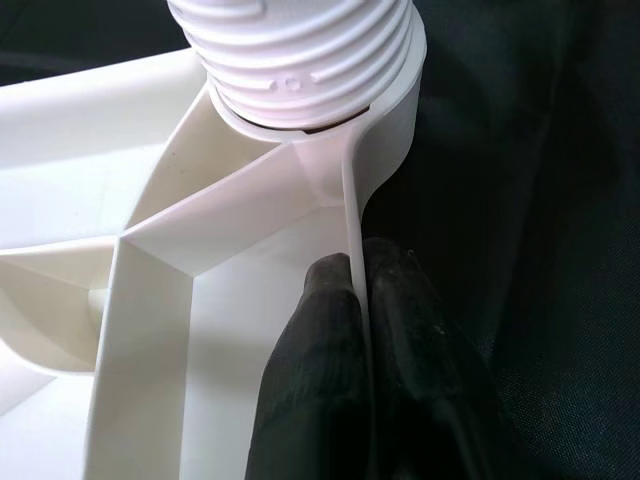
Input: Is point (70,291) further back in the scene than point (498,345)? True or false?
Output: true
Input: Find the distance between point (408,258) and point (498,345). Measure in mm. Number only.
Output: 53
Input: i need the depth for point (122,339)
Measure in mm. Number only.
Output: 118
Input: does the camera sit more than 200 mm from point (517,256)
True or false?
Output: false
